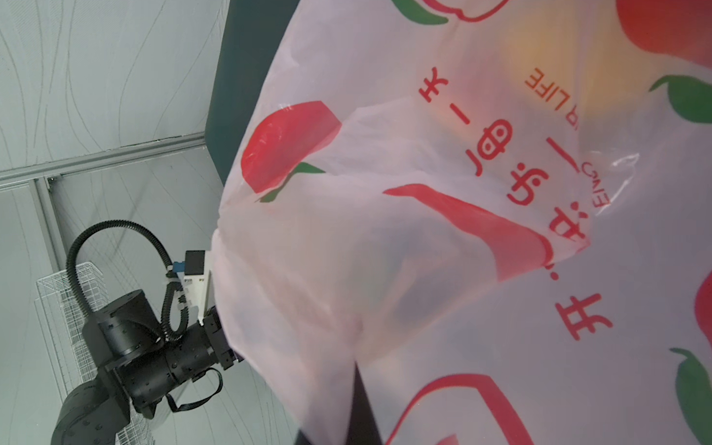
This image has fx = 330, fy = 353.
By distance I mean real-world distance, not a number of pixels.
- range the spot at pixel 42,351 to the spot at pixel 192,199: 0.432 m
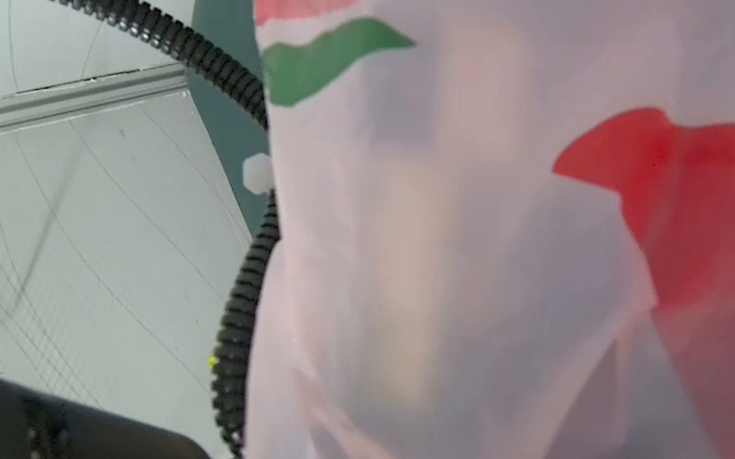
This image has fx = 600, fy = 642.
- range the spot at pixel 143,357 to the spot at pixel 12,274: 0.182 m
